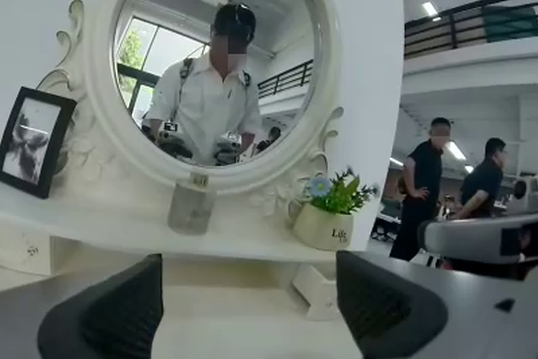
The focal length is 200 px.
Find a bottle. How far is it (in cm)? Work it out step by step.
Pixel: (190, 212)
Opposite edges: (186, 232), (198, 172)
Apparent size = sqrt((198 - 186)^2 + (232 - 172)^2) = 61 px
Actual size ≈ 9.4 cm
Depth = focal length * actual size / apparent size = 200 * 9.4 / 61 = 30.8 cm
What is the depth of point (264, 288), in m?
0.341
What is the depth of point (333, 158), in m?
0.539
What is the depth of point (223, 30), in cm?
41.2
